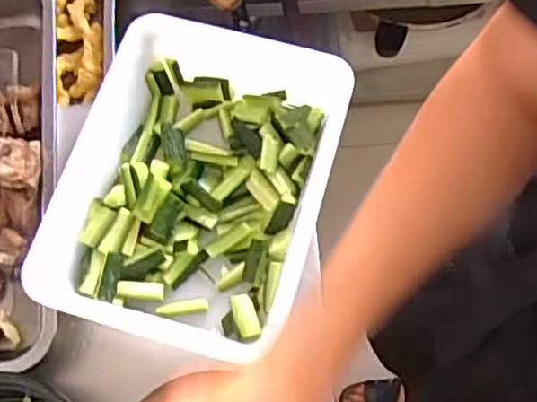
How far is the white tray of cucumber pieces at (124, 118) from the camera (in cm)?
55.2
